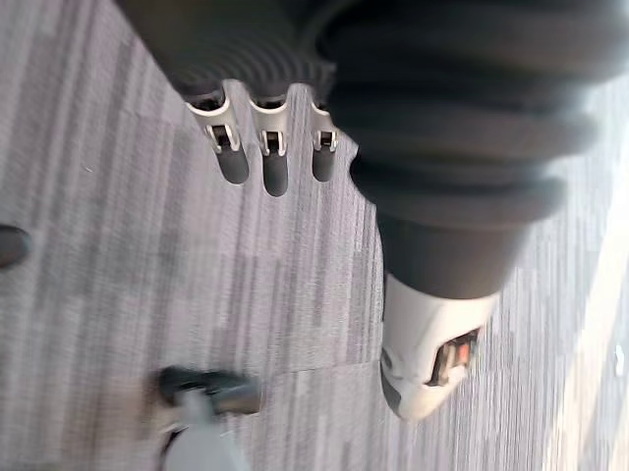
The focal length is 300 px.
Query: Farther one, the point at (296, 340) or the point at (278, 59)?
Result: The point at (296, 340).
Query: Farther one, the point at (218, 301) or the point at (295, 270)?
Result: The point at (295, 270).
Query: Farther one, the point at (367, 290) or the point at (288, 325)?
Result: The point at (367, 290).
Query: The point at (285, 333) to the point at (278, 59), how far in cm? Roughly is fine. Don't use digits.
Result: Sixty-seven centimetres.
Query: Calculate the distance from the point at (288, 325) to the point at (295, 270). Answer in cm. Roughly is fine. Don't use digits.
Result: Thirteen centimetres.
Query: Distance from camera to the point at (285, 333): does it exceed 160 centimetres?
Result: No.
